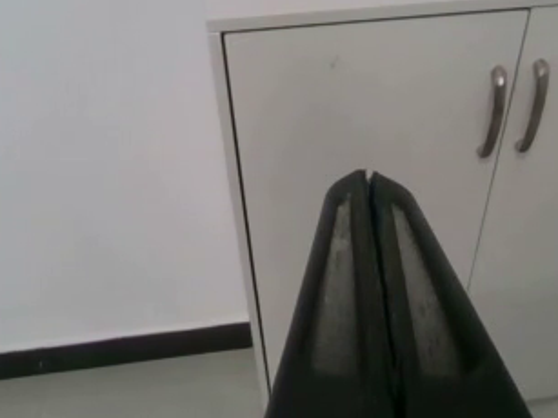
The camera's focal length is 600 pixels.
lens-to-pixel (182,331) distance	1.119 metres.
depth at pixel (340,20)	0.454 metres.
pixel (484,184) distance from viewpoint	0.587 metres.
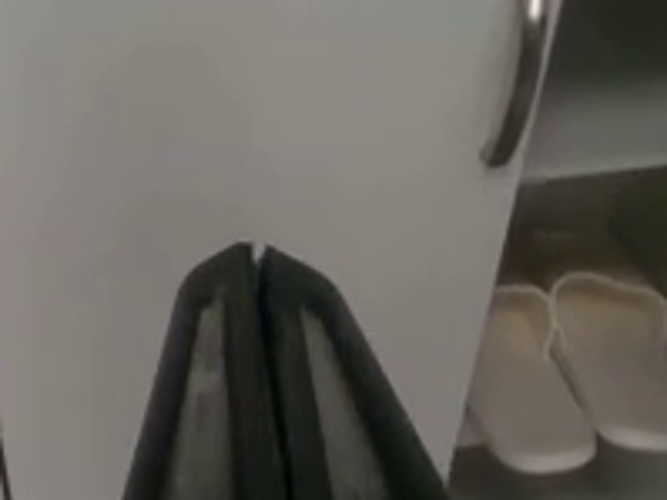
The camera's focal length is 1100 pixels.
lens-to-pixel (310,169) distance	0.470 metres.
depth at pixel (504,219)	0.523 metres.
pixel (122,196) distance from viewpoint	0.444 metres.
